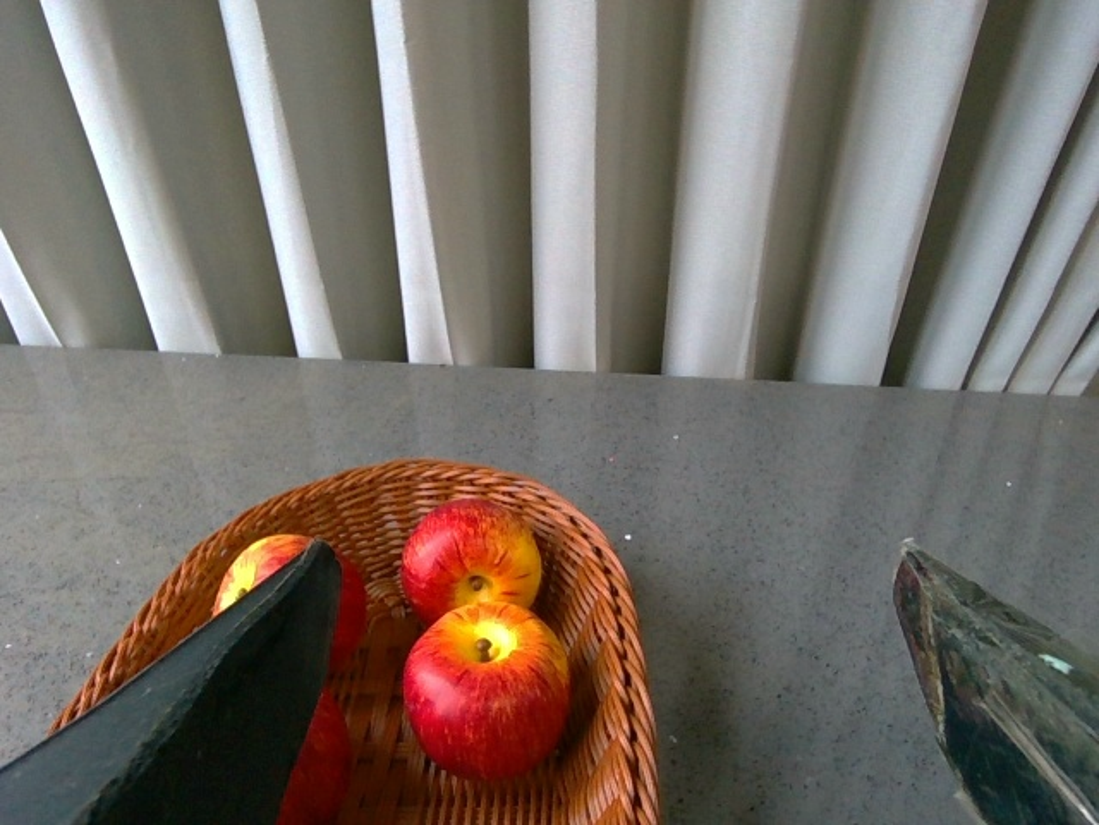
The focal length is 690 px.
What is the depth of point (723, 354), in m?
0.66
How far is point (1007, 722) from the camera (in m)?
0.08
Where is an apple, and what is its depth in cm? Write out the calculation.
Position in the image: (486, 671)
Edge pixels: (480, 603), (493, 780)
Apparent size = √((493 − 480)² + (780 − 603)²) = 177 px
Real size ≈ 7.1 cm
Distance from the camera = focal length × real size ÷ apparent size = 690 × 7.1 ÷ 177 = 27.7 cm
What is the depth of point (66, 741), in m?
0.06
